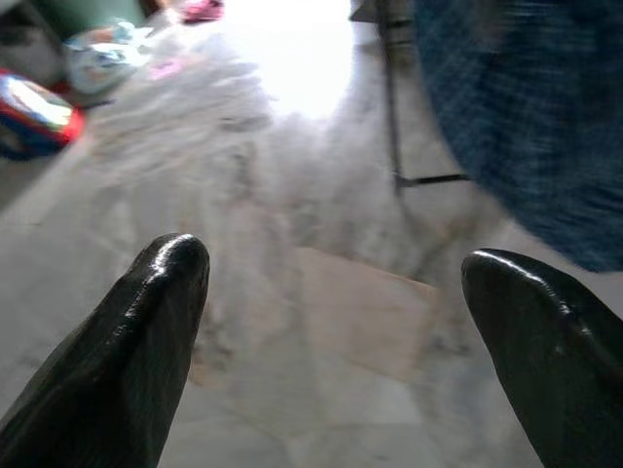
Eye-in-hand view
Point 315,342 and point 588,320 differ in depth, and the closer of them is point 588,320.
Point 296,338 lies at a distance from point 26,338 of about 663 mm.
Of point 601,319 and point 296,338, the camera is farther from point 296,338.
